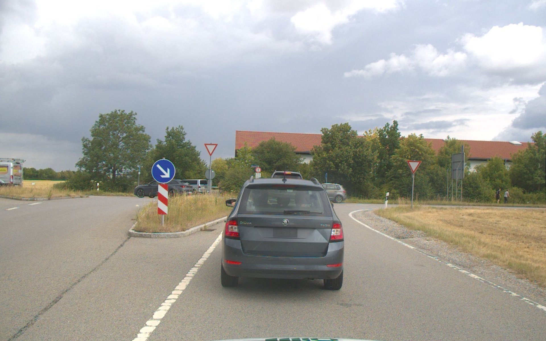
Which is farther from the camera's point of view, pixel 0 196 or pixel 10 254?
pixel 0 196

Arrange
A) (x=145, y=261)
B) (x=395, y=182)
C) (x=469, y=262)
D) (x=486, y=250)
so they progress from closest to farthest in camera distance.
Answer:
(x=145, y=261)
(x=469, y=262)
(x=486, y=250)
(x=395, y=182)

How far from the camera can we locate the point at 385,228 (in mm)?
16016

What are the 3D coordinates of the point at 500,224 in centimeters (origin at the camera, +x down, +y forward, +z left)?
(221, 1883, -913)

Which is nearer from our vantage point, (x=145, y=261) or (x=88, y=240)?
(x=145, y=261)

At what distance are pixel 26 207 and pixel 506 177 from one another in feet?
167

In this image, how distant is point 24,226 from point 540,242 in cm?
1461

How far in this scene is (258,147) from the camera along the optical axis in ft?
192

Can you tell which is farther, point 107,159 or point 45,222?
point 107,159

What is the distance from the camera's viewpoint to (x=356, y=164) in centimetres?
5017

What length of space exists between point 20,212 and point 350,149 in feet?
121

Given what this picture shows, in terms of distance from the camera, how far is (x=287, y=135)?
7835 centimetres

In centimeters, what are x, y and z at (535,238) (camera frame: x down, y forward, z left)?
(207, 1398, -784)

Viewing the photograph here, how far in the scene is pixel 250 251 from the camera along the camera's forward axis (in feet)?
17.9

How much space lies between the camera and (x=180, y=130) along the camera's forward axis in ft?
220

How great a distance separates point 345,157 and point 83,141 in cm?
2816

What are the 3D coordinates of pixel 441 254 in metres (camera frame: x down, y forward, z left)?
(1.85, 10.29, -3.67)

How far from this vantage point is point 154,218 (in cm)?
1348

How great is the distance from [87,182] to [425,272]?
45.5 m

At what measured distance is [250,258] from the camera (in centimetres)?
539

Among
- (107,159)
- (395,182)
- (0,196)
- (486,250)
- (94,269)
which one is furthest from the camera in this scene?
(395,182)

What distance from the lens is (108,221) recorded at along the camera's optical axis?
46.9 ft

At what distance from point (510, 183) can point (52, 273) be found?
56476mm
